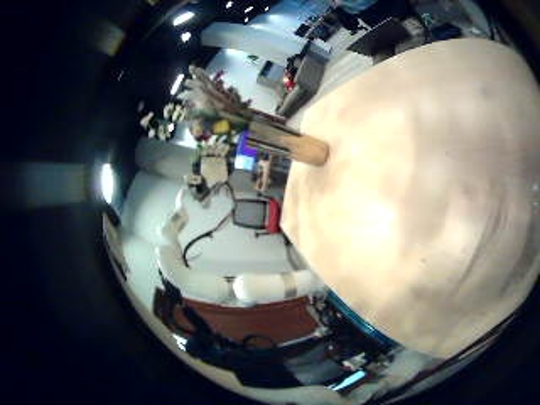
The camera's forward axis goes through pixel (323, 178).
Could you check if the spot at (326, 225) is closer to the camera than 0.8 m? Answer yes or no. yes
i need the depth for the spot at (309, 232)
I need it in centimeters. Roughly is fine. 43 cm
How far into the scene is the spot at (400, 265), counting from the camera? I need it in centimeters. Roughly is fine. 18 cm
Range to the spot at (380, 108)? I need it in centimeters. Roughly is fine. 29 cm
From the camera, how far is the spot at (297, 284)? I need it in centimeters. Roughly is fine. 35 cm
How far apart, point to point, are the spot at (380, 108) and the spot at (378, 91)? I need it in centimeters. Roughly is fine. 7 cm
